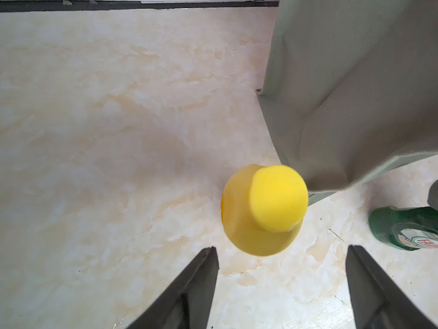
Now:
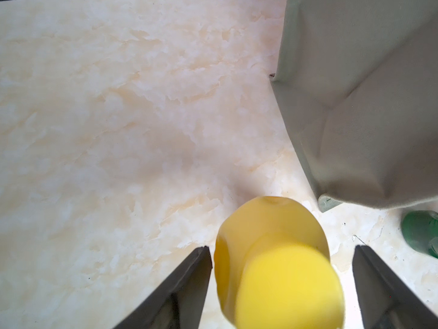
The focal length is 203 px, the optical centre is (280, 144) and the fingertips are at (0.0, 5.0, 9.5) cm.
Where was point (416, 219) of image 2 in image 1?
[380, 212]
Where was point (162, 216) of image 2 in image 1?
[154, 212]
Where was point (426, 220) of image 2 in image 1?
[387, 212]
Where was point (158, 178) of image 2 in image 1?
[152, 177]
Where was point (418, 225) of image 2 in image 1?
[381, 217]
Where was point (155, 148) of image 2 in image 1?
[150, 150]
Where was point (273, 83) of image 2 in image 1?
[259, 97]
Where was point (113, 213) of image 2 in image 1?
[106, 209]
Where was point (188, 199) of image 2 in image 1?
[180, 196]
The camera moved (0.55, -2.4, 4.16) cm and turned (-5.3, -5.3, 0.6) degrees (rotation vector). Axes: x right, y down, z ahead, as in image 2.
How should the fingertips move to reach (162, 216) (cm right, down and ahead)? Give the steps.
In image 1: (154, 212)
Lens distortion: small
Without the rotation = (154, 212) rotated by (5.3, 5.3, -0.6) degrees = (182, 190)
Shift in y = 190 − 216 = -26 px
Pixels from centre = 190 − 144 = 46 px
Depth = (focal length × move down − pixels from centre × move ahead) / shift = (203 × (-2.4) − 46 × 4.16) / (-26) = (-487.2 − 191.36) / (-26) = -678.56 / (-26) = 26.1 cm
Right of the camera ≈ -15.3 cm
Down from the camera ≈ 8.6 cm
From the fingertips = (right, down, depth) − fingertips = (-15.3, 8.6, 26.1) − (0.0, 5.0, 9.5) = (-15.3, 3.6, 16.6) cm
If I closed now, would that point be between the fingertips? no
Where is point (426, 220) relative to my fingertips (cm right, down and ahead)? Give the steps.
In image 1: (387, 212)
Lens distortion: small
Without the rotation = (387, 212) rotated by (5.3, 5.3, -0.6) degrees = (410, 194)
Shift in y = 194 − 220 = -26 px
Pixels from centre = 194 − 144 = 50 px
Depth = (focal length × move down − pixels from centre × move ahead) / shift = (203 × (-2.4) − 50 × 4.16) / (-26) = (-487.2 − 208) / (-26) = -695.2 / (-26) = 26.7 cm
Right of the camera ≈ 19.3 cm
Down from the camera ≈ 9.4 cm
From the fingertips = (right, down, depth) − fingertips = (19.3, 9.4, 26.7) − (0.0, 5.0, 9.5) = (19.3, 4.4, 17.2) cm
If I closed now, would that point be between the fingertips? no
